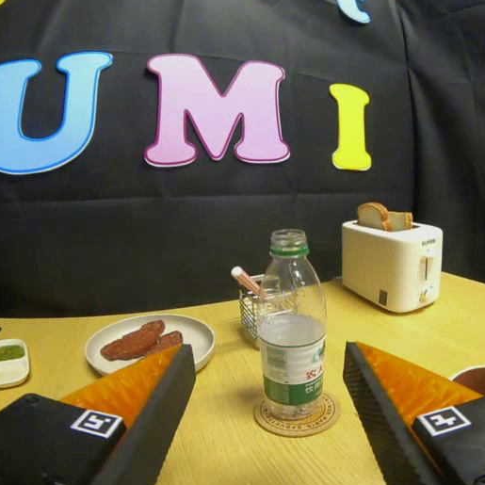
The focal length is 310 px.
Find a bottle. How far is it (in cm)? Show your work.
Position in the image: (290, 327)
Edges: (257, 324), (325, 324)
Apparent size = 325 − 257 = 68 px
Physical size ≈ 5.6 cm
Depth = focal length × physical size / apparent size = 310 × 5.6 / 68 = 25.5 cm
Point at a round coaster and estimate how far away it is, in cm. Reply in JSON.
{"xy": [290, 428], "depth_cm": 24.0}
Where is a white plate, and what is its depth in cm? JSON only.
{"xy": [198, 334], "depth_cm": 45.1}
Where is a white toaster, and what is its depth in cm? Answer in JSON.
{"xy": [391, 259], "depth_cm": 49.4}
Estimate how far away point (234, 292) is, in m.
0.685
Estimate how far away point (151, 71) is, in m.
0.554
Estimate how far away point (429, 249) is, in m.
0.487
